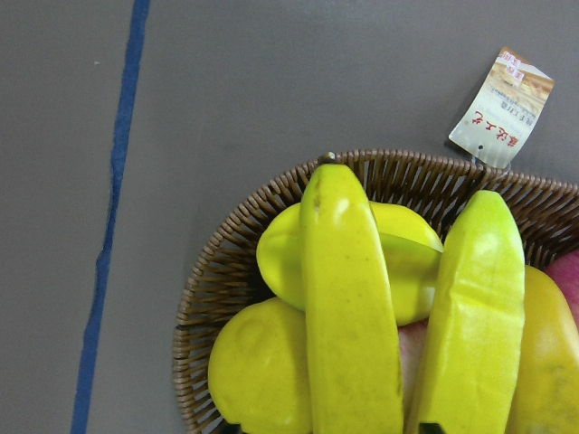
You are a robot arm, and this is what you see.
the spot at pixel (209,122) camera depth - 11 in
farther target (the spot at pixel (515,228), the spot at pixel (261,153)) - the spot at pixel (261,153)
the spot at pixel (450,129) distance from viewpoint - 11 in
distance camera to the spot at pixel (507,406) - 7 in
